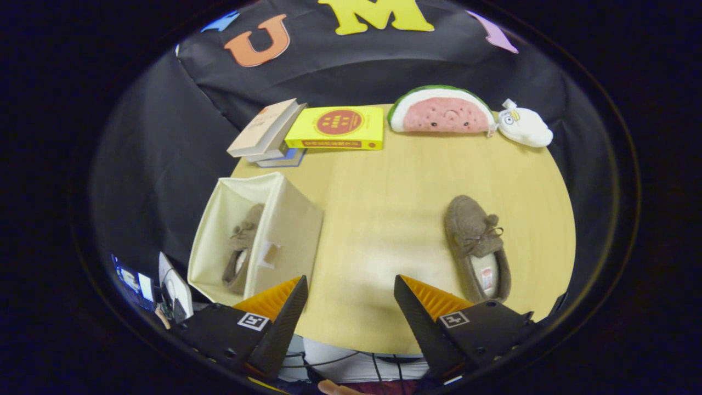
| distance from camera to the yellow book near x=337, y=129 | 17.4 inches. |
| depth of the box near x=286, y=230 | 10.2 inches. |
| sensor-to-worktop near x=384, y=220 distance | 14.1 inches. |
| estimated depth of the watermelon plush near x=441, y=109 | 13.6 inches. |
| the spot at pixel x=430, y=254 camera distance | 11.8 inches. |
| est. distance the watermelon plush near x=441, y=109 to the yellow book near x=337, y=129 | 11.1 inches. |
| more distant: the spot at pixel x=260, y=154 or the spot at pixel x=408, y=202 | The spot at pixel x=260, y=154. |
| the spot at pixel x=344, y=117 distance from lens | 18.3 inches. |
